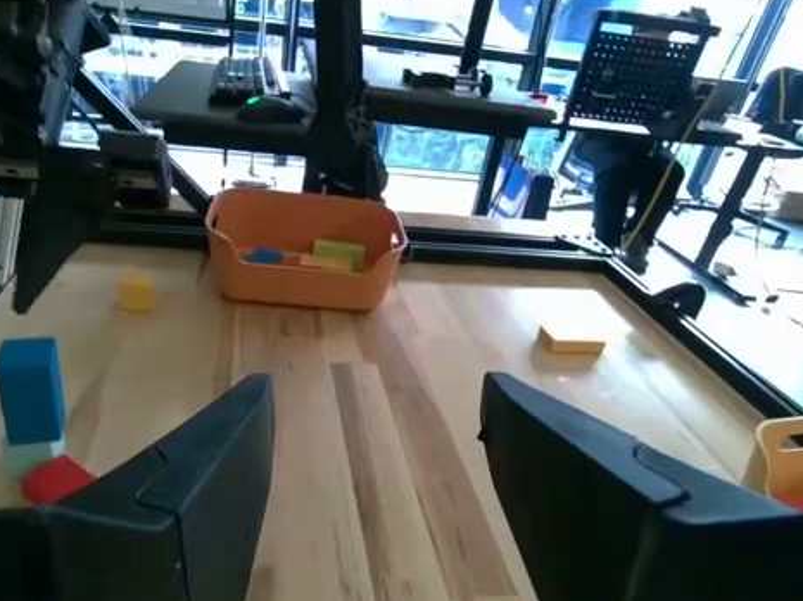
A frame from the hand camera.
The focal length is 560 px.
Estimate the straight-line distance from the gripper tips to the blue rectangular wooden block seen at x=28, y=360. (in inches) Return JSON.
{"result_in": 11.3}

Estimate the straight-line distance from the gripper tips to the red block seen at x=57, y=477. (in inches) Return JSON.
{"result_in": 12.3}

